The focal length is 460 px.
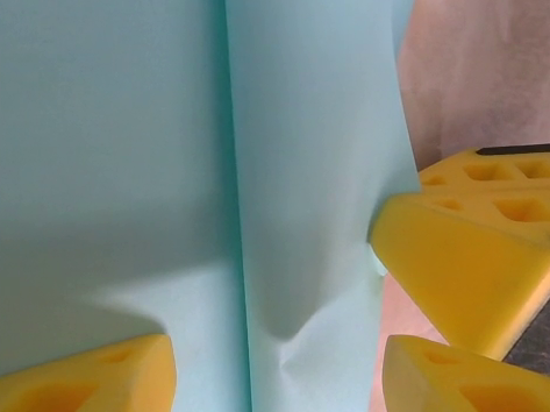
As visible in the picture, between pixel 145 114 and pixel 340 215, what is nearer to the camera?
pixel 145 114

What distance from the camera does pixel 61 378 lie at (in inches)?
2.82

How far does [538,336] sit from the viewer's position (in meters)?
0.085

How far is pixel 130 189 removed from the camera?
0.250 ft

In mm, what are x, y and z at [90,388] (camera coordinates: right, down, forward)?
(-28, 28, 70)

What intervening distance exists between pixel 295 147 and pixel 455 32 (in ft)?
0.227

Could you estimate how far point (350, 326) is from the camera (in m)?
0.117

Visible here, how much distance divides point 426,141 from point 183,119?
0.082 m

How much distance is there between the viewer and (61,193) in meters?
0.069

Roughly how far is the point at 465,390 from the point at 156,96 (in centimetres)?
6.7

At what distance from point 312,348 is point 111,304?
51 millimetres

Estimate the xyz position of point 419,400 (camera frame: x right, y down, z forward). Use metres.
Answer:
(0.023, 0.031, 0.074)

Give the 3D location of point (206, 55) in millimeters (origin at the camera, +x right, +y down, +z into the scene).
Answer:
(-12, -26, 77)

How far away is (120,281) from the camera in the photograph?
0.081 m

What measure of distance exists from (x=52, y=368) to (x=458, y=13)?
127 millimetres

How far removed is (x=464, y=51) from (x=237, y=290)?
94 millimetres

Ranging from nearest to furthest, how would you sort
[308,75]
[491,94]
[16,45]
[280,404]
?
[16,45], [308,75], [280,404], [491,94]

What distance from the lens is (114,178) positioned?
74mm

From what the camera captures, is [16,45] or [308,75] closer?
[16,45]

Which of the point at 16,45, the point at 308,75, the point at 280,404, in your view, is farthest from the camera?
the point at 280,404

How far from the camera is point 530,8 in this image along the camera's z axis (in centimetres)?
15.0

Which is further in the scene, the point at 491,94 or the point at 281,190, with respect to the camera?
the point at 491,94

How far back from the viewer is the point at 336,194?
97 millimetres
